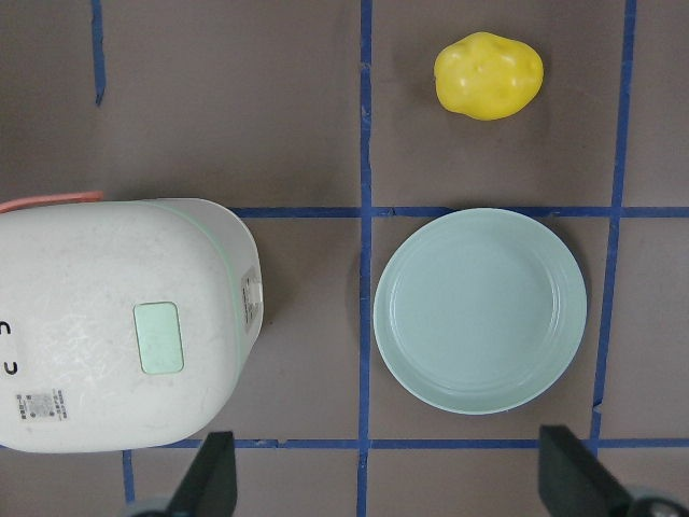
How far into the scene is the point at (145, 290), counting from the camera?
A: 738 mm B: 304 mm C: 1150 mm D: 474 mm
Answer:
B
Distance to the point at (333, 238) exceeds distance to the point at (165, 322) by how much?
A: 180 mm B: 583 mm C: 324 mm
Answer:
A
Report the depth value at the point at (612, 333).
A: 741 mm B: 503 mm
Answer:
B
